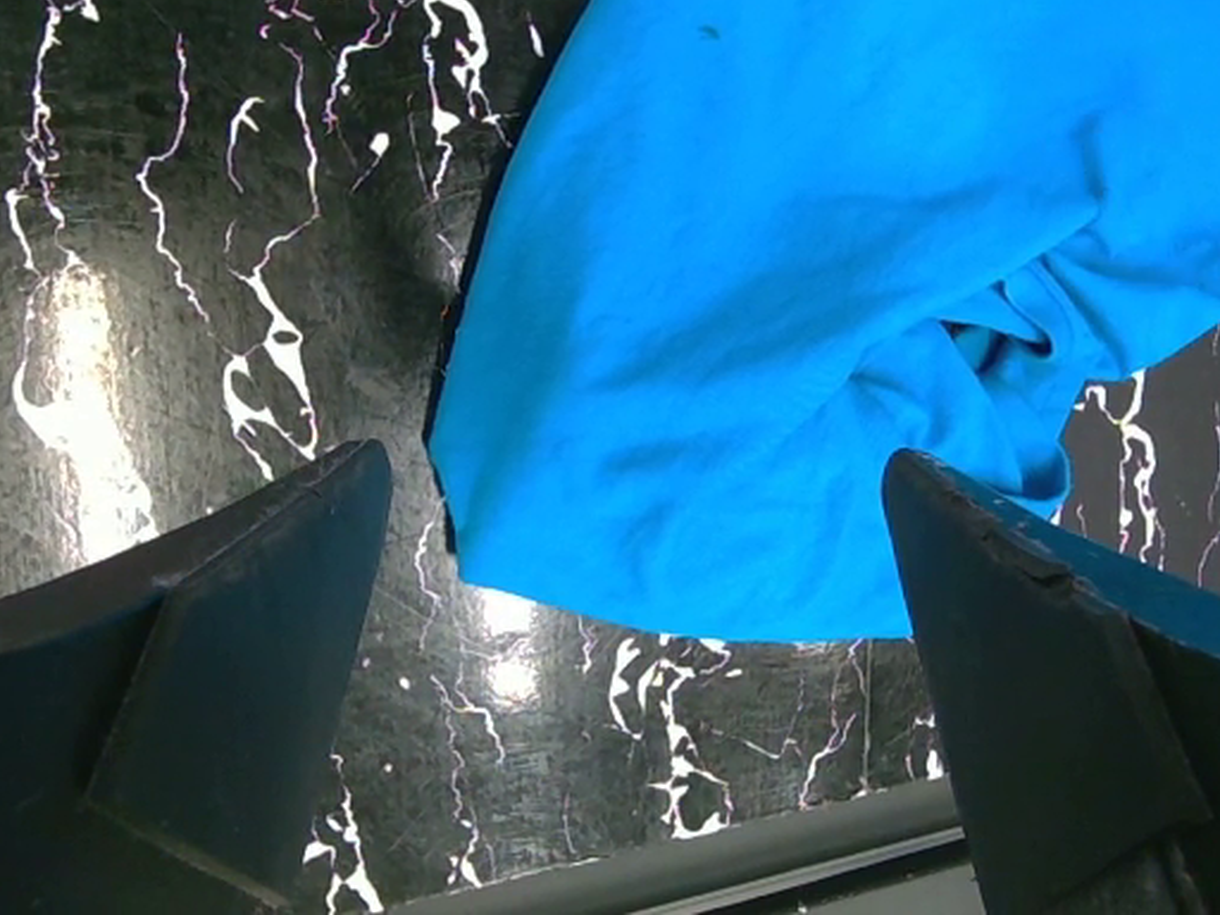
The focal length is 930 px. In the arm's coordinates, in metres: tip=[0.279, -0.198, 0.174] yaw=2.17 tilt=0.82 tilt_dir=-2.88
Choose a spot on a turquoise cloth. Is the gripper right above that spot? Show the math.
Turquoise cloth: at (961, 86)
Going straight down, the gripper lands at: (484, 368)
Offset right in the picture: about 0.162 m
Offset up in the picture: about 0.093 m
Picture right, in the arm's axes = (cos(yaw), sin(yaw)) = (cos(2.17), sin(2.17)) = (-0.564, 0.826)
Picture up, in the arm's axes = (-sin(yaw), cos(yaw)) = (-0.826, -0.564)
Move = offset right * picture right + offset up * picture up = 0.162 * (-0.564, 0.826) + 0.093 * (-0.826, -0.564) = (-0.168, 0.081) m
Goal = tip + move = (0.279, -0.198) + (-0.168, 0.081) = (0.111, -0.117) m
Length of the move = sqrt((-0.168)^2 + 0.081^2) = 0.187 m
Lined up (within 0.02 m)? 0.187 >= 0.02, so no
